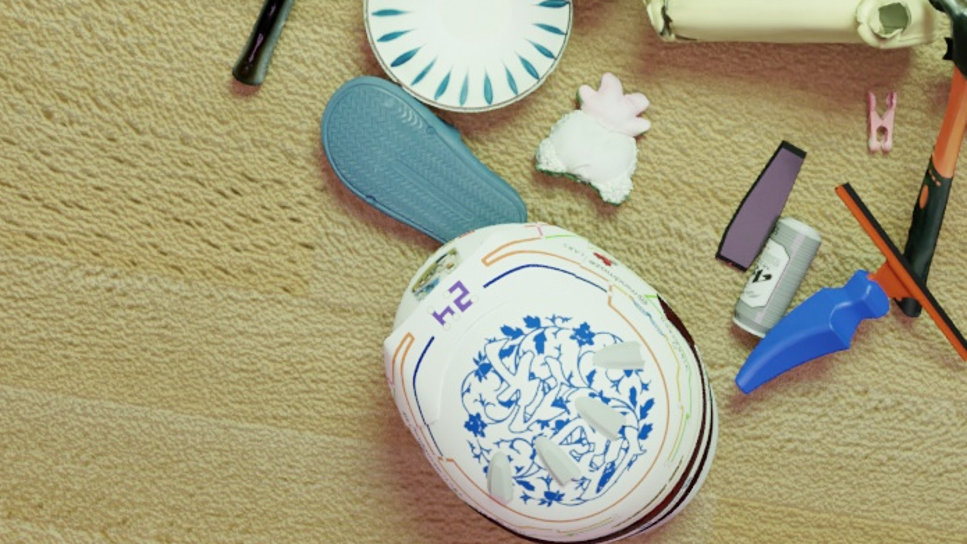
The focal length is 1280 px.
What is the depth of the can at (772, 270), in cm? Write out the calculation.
Opposite edges: (802, 222), (747, 332)
Actual size across the view ≈ 11.2 cm
Size in pixels = √((802 − 747)² + (332 − 222)²) = 123 px
Depth = focal length × actual size ÷ size in pixels = 1280 × 11.2 ÷ 123 = 116.6 cm
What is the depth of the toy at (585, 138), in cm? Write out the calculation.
Opposite edges: (612, 73), (564, 175)
Actual size across the view ≈ 10.2 cm
Size in pixels = √((612 − 564)² + (175 − 73)²) = 113 px
Depth = focal length × actual size ÷ size in pixels = 1280 × 10.2 ÷ 113 = 115.5 cm
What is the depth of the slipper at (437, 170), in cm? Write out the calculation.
Opposite edges: (344, 82), (524, 222)
Actual size across the view ≈ 20.3 cm
Size in pixels = √((524 − 344)² + (222 − 82)²) = 228 px
Depth = focal length × actual size ÷ size in pixels = 1280 × 20.3 ÷ 228 = 114.0 cm
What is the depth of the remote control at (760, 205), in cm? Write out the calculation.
Opposite edges: (795, 145), (729, 265)
Actual size across the view ≈ 12.5 cm
Size in pixels = √((795 − 729)² + (265 − 145)²) = 137 px
Depth = focal length × actual size ÷ size in pixels = 1280 × 12.5 ÷ 137 = 116.8 cm
